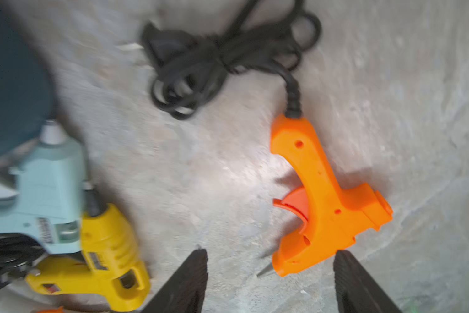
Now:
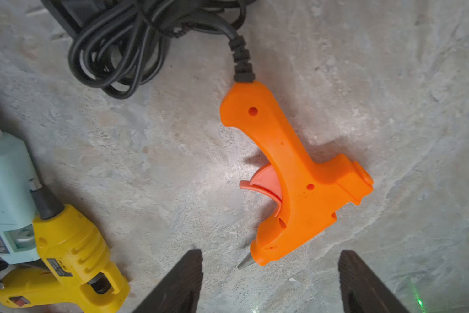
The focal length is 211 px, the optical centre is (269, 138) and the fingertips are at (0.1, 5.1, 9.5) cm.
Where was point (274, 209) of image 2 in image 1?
[298, 226]
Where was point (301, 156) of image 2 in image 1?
[334, 185]
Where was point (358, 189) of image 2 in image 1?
[379, 218]
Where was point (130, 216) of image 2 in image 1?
[163, 219]
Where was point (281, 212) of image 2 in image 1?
[306, 230]
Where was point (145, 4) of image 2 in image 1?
[221, 50]
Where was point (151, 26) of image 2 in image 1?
[223, 67]
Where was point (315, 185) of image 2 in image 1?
[342, 210]
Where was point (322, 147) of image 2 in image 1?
[348, 175]
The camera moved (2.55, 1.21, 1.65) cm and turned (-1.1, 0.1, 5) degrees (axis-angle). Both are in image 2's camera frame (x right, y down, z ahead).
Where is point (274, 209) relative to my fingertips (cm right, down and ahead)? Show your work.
Same point in image 1: (298, 226)
Lens distortion: small
Corrected for the turn = (298, 226) rotated by (1.1, -0.1, -5) degrees = (305, 218)
Shift in x = 305 - 274 = 31 px
Pixels from centre = 305 - 269 = 36 px
Depth = (focal length * move right - pixels from centre * move ahead) / shift = (211 * 2.55 - 36 * 1.65) / 31 = (538.05 - 59.4) / 31 = 478.65 / 31 = 15.4 cm
Right of the camera ~ 0.3 cm
Down from the camera ~ 4.8 cm
Offset = (right, down, depth) - fingertips = (0.3, 4.8, 15.4) - (0.1, 5.1, 9.5) = (0.2, -0.3, 5.9) cm
Between the fingers? no
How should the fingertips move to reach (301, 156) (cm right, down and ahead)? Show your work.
Same point in image 1: (334, 185)
Lens distortion: small
Corrected for the turn = (334, 185) rotated by (1.1, -0.1, -5) degrees = (337, 175)
Shift in x = 337 - 301 = 36 px
Pixels from centre = 337 - 269 = 68 px
Depth = (focal length * move right - pixels from centre * move ahead) / shift = (211 * 2.55 - 68 * 1.65) / 36 = (538.05 - 112.2) / 36 = 425.85 / 36 = 11.8 cm
Right of the camera = (x - centre x) * depth / focal length = (301 - 269) * 11.8 / 211 = 1.8 cm
Down from the camera = (y - centre y) * depth / focal length = (156 - 138) * 11.8 / 211 = 1.0 cm
Offset = (right, down, depth) - fingertips = (1.8, 1.0, 11.8) - (0.1, 5.1, 9.5) = (1.7, -4.1, 2.3) cm
Between the fingers? no
